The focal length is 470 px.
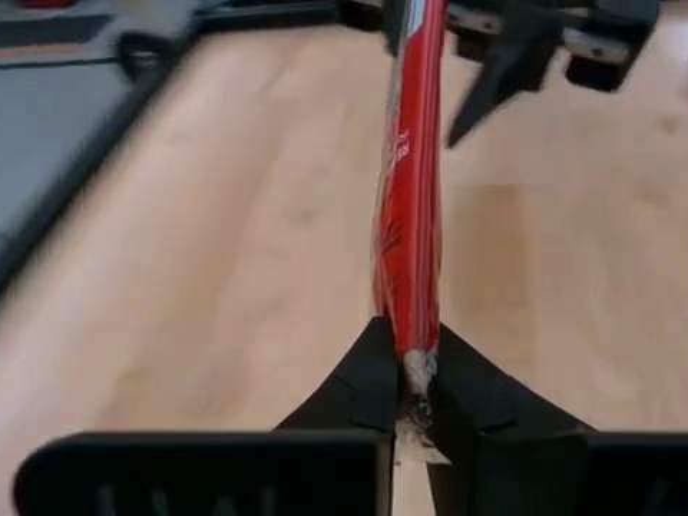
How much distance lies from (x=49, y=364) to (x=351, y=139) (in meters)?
0.27

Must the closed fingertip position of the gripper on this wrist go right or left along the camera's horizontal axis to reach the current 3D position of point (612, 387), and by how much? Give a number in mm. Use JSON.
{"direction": "right", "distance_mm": 118}

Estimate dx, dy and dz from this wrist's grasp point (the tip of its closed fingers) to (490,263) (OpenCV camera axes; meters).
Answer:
(0.076, -0.017, 0.174)

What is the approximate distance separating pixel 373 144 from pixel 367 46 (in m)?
0.18

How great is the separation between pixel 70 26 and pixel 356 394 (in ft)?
13.09

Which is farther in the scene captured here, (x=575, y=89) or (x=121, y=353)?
(x=575, y=89)

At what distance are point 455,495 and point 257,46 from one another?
556mm

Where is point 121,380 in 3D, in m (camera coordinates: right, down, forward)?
(-0.128, 0.071, 0.270)

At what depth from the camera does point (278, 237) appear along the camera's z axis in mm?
328

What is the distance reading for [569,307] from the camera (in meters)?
0.25

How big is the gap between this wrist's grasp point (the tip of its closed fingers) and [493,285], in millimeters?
179

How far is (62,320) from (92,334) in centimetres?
3.0

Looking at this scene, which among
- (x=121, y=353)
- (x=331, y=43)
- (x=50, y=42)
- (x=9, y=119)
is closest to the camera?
(x=121, y=353)

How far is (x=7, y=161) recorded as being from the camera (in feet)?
7.26

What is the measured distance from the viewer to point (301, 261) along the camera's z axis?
0.31 m

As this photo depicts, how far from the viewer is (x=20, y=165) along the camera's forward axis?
7.107 ft

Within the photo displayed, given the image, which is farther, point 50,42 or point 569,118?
point 50,42

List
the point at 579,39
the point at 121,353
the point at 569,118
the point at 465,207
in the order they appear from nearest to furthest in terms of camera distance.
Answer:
the point at 579,39 < the point at 121,353 < the point at 465,207 < the point at 569,118

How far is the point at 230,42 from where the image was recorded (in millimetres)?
556

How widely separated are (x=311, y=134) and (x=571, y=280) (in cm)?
24.4

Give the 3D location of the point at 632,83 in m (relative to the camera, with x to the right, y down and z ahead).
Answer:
(0.245, -0.148, 0.382)

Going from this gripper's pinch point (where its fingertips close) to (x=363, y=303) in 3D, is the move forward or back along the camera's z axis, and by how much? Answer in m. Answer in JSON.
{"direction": "forward", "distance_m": 0.170}

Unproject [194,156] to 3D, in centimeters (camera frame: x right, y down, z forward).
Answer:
(-13.0, -8.8, 40.9)

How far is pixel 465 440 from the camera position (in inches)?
2.45

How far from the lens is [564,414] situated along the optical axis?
2.41 inches

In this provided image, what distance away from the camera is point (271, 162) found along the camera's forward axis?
0.39 metres
